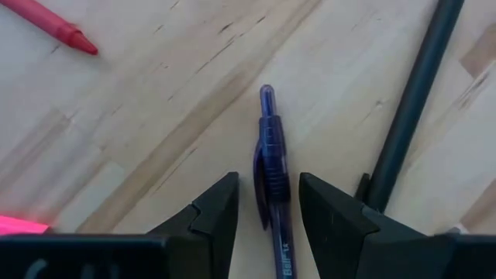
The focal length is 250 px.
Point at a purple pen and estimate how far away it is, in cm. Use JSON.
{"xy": [273, 180], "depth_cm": 10.4}
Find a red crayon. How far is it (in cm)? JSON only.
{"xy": [53, 28], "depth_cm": 9.6}
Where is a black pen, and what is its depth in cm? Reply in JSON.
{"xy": [410, 101], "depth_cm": 11.5}
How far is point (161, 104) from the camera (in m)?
0.105
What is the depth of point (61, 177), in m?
0.101
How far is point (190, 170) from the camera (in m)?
0.108
